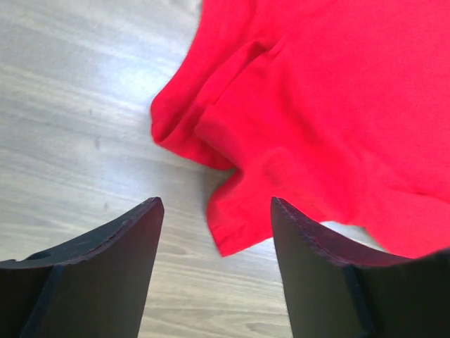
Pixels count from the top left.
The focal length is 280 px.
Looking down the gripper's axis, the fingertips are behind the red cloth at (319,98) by 12.8 centimetres.
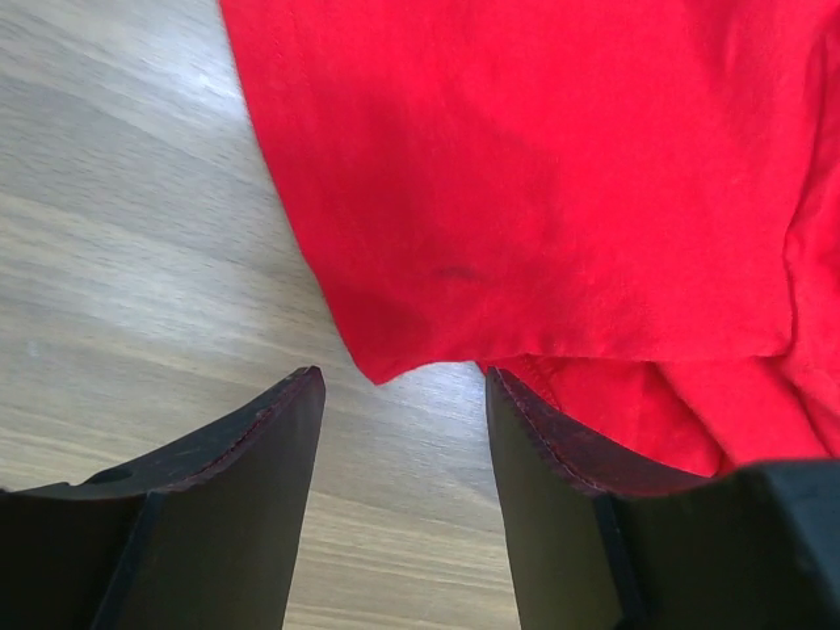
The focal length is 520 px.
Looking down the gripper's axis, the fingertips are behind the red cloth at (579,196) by 5.7 centimetres.
